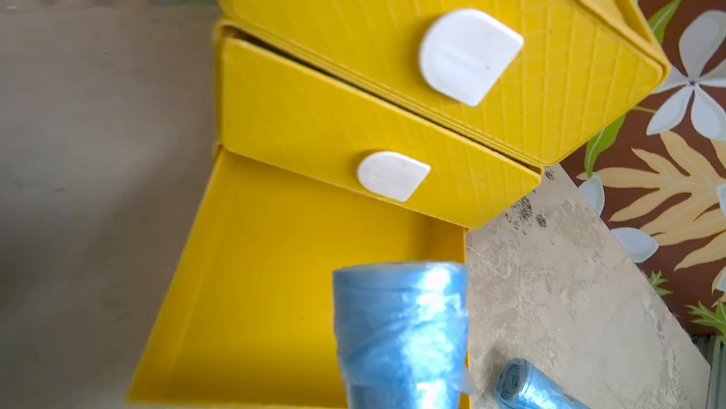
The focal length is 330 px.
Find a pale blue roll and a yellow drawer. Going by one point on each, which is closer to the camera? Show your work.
Pale blue roll: at (529, 395), depth ≈ 28.0 cm
Yellow drawer: at (346, 8), depth ≈ 12.6 cm
Compare the depths: 12.6 < 28.0
Closer: yellow drawer
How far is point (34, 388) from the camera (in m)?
0.172
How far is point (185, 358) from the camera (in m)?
0.202
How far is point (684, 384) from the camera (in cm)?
45.4
